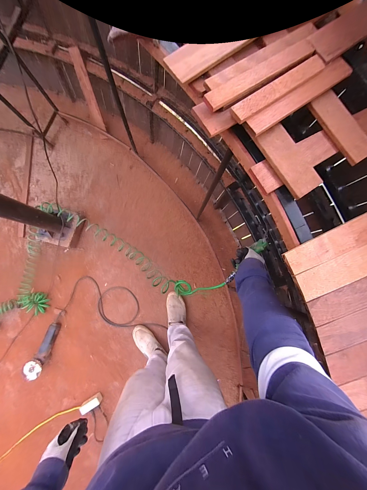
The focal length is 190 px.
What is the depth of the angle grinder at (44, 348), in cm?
106.8
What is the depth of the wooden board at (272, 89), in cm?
35.8
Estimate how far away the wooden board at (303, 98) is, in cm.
37.3
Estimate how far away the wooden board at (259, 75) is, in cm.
36.1
